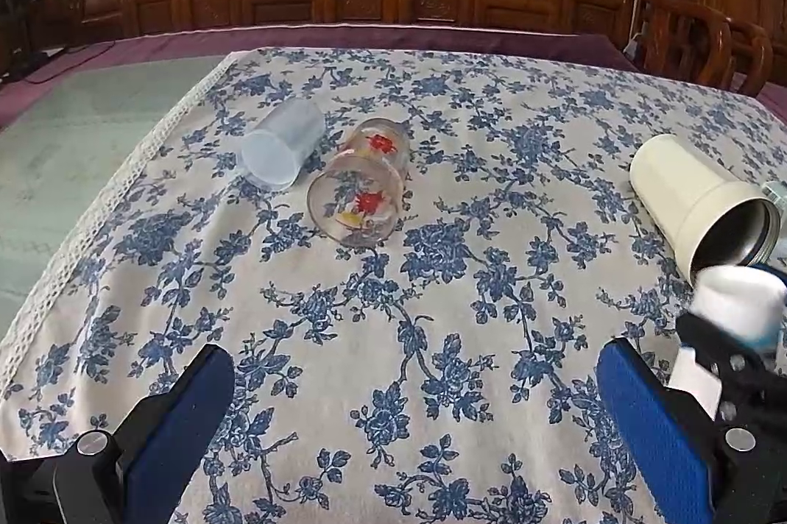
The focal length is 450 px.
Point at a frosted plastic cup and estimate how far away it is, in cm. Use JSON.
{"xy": [288, 135], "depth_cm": 37.0}
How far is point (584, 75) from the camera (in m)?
0.654
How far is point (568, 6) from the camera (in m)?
1.209
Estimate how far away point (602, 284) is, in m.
0.312
